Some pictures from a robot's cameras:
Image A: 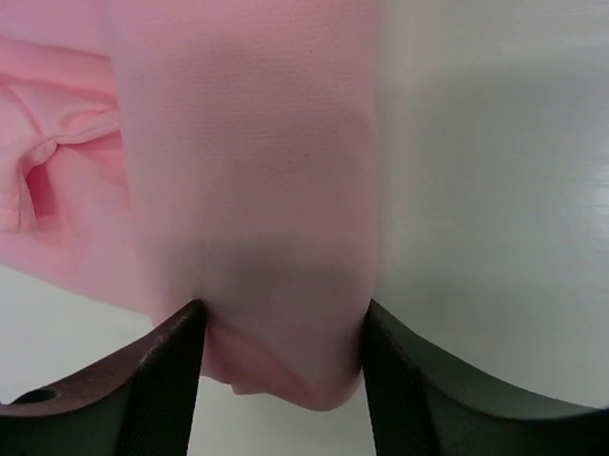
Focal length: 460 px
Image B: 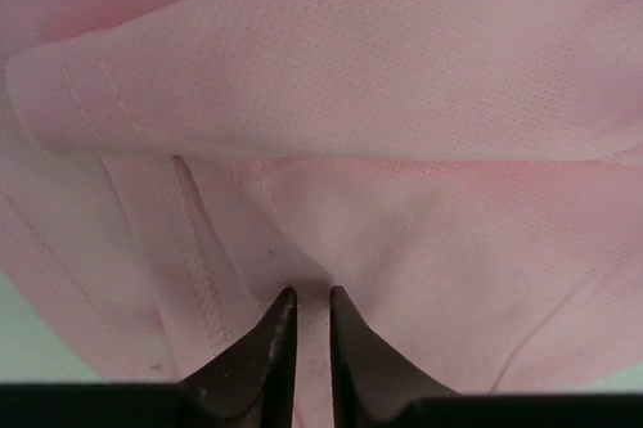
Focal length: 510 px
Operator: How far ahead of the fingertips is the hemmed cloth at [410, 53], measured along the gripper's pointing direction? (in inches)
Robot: 0.4 inches
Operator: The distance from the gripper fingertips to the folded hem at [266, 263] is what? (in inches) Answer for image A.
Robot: 0.9 inches
